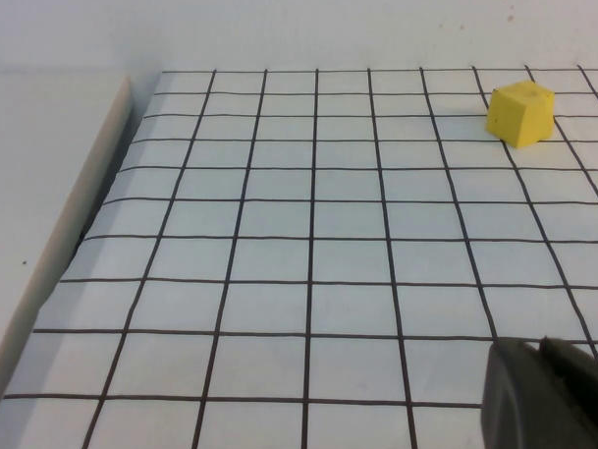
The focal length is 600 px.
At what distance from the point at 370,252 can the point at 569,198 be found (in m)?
0.173

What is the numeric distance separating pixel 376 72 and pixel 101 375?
0.435m

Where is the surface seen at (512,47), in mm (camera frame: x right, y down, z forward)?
(224, -186, 633)

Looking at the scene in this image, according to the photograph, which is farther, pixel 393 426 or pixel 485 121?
pixel 485 121

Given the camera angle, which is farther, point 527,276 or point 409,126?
point 409,126

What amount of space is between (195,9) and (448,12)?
252mm

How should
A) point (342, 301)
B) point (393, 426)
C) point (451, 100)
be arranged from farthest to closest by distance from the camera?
point (451, 100) > point (342, 301) > point (393, 426)

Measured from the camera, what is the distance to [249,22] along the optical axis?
0.609m

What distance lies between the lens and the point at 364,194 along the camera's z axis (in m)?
0.481

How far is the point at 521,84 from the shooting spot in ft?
1.751

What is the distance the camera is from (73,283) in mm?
405

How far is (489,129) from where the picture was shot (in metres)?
0.545

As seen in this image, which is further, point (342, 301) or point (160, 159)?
point (160, 159)

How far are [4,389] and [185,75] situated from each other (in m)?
0.389

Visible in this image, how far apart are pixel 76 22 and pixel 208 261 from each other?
33.1 cm

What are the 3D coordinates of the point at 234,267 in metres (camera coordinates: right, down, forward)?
(-0.045, 0.030, 0.416)

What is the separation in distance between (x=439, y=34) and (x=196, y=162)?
0.960ft

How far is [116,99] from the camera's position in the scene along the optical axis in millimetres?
599

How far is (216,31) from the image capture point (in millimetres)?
614

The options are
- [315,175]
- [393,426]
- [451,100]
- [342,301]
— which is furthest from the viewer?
[451,100]

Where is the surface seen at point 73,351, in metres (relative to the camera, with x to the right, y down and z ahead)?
(-0.135, 0.076, 0.361)

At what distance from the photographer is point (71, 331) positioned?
1.220 ft

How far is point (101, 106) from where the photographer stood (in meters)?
0.582
